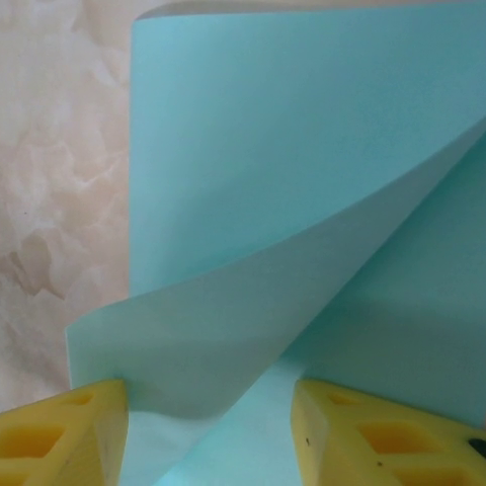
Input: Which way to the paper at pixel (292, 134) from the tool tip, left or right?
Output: Right
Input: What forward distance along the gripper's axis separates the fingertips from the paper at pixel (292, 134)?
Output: 1.3 cm
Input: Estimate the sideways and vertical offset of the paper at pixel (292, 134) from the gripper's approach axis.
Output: Right: 1.6 cm and up: 5.8 cm
